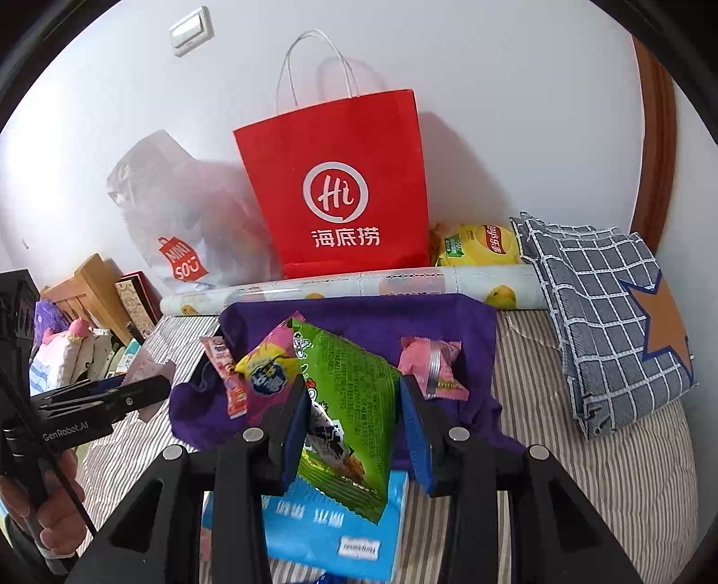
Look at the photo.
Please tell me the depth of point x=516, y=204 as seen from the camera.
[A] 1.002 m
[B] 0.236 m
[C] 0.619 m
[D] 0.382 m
[D]

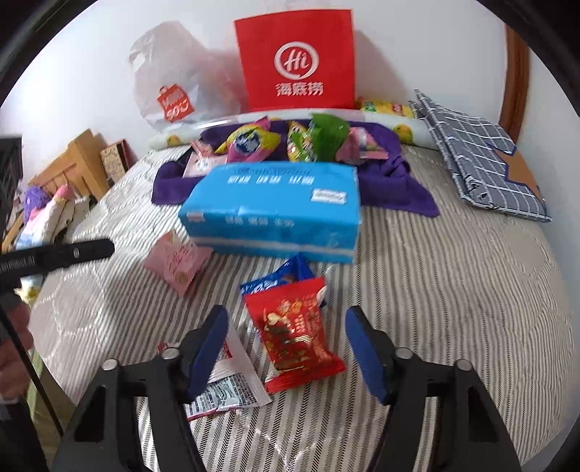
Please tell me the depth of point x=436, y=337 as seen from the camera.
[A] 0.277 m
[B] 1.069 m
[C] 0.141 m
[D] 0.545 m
[C]

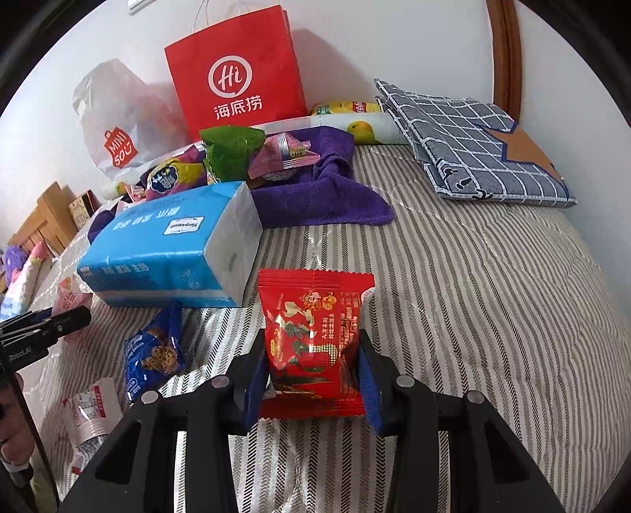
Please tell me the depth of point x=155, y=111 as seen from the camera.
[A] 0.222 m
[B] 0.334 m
[B]

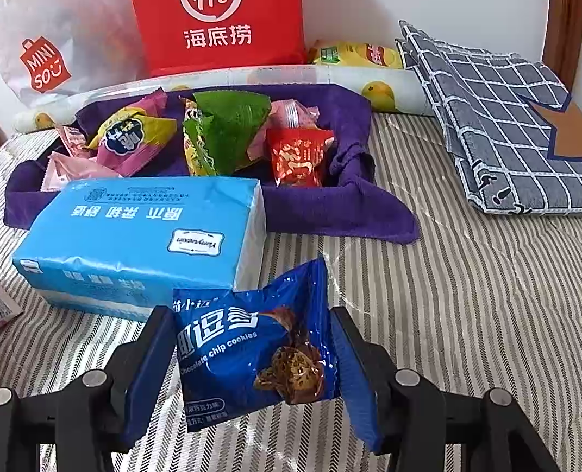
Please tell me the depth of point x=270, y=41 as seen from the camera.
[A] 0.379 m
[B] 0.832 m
[A]

